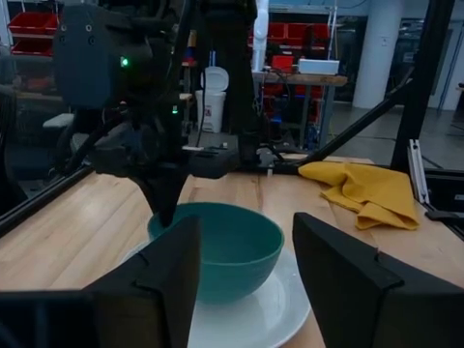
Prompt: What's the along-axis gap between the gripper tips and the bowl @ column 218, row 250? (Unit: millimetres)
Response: Roughly 250 millimetres.

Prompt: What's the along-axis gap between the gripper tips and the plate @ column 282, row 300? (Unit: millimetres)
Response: Roughly 191 millimetres.

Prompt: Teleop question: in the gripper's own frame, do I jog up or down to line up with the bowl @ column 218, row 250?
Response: It's down in the gripper's frame.

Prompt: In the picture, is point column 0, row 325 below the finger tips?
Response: Yes.

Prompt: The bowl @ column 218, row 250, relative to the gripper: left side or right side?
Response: That's left.

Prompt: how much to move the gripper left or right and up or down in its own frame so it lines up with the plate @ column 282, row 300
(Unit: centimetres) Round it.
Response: Move 6 centimetres right and 20 centimetres down.

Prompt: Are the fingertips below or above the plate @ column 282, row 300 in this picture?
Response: In the picture, the fingertips are above the plate @ column 282, row 300.

